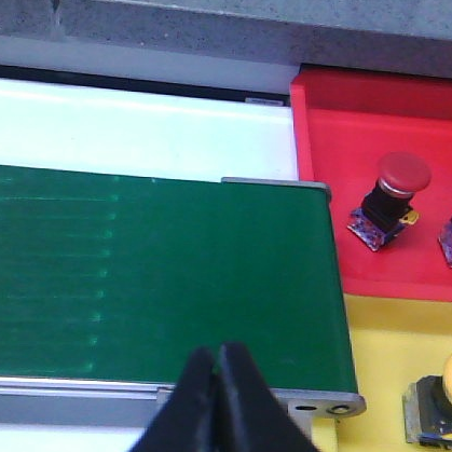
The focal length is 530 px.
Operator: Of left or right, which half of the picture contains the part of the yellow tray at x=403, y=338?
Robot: Right
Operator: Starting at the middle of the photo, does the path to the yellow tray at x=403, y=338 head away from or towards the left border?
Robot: Away from
